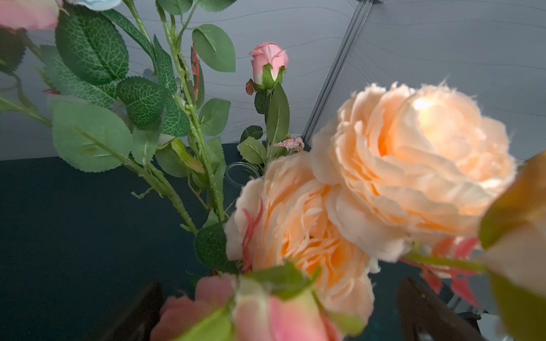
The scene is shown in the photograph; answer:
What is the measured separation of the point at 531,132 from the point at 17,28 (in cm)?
82.8

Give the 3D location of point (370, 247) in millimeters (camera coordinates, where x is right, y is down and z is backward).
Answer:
(38, 28, -95)

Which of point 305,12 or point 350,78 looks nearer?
point 305,12

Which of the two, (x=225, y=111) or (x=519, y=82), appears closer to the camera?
(x=225, y=111)

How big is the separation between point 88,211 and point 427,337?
61.7cm

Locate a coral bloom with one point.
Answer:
(273, 329)

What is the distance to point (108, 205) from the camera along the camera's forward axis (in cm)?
54.1

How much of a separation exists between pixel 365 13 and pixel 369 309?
95.6 cm

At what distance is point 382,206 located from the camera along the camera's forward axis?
8.9 centimetres

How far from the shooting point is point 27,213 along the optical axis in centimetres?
47.8

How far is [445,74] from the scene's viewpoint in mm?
656

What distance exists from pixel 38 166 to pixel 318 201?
2.324 ft

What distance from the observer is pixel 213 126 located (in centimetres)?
22.4

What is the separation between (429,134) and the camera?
0.090m

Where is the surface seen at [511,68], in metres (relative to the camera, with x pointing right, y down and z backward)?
(0.565, -0.226, -0.544)

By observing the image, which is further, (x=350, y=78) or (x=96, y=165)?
(x=350, y=78)

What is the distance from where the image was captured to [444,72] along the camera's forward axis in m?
0.655

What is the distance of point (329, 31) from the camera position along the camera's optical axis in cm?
80.5
